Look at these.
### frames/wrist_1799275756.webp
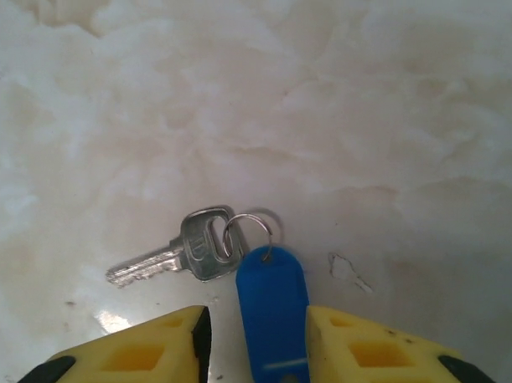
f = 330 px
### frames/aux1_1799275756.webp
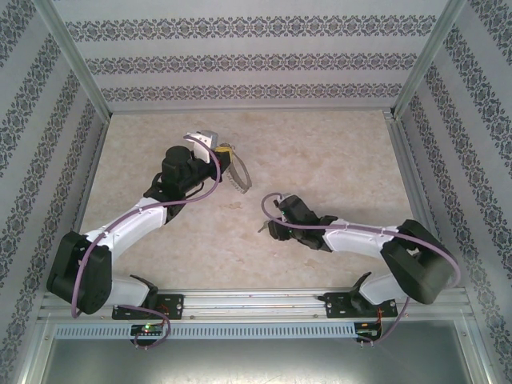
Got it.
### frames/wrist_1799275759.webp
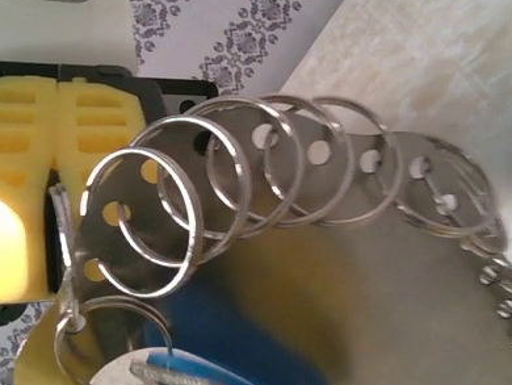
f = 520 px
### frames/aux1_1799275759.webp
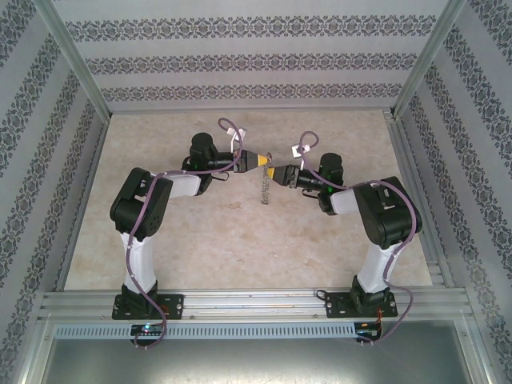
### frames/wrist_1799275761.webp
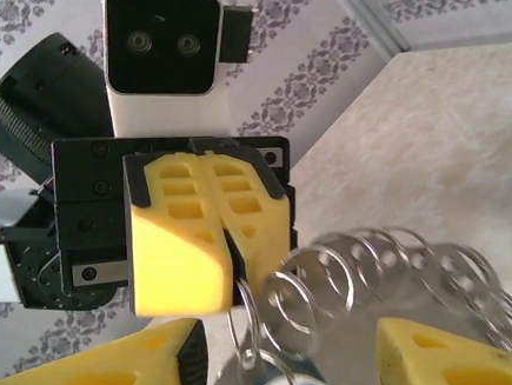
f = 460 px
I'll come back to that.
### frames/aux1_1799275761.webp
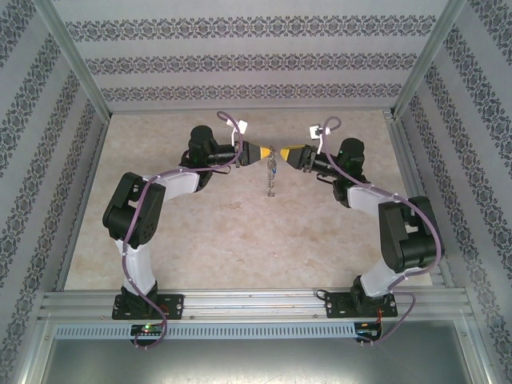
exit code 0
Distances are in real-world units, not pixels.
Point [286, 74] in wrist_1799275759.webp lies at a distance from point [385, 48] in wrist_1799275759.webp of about 277mm.
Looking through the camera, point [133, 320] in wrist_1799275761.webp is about 829mm away.
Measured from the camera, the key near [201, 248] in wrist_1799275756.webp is 116mm away.
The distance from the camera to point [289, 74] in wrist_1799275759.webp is 781mm.
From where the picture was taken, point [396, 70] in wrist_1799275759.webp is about 467mm away.
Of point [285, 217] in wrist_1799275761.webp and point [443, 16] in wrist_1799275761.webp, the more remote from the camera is point [443, 16] in wrist_1799275761.webp.
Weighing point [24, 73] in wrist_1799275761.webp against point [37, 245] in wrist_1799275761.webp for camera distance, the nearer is point [24, 73] in wrist_1799275761.webp.
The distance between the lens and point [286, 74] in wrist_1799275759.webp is 779mm.
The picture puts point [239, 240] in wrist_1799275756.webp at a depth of 114mm.
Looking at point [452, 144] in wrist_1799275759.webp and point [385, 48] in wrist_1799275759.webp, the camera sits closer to point [452, 144] in wrist_1799275759.webp.
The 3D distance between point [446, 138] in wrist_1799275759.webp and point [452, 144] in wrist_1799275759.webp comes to 11mm.
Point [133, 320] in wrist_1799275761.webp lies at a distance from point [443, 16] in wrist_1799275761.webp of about 713mm.
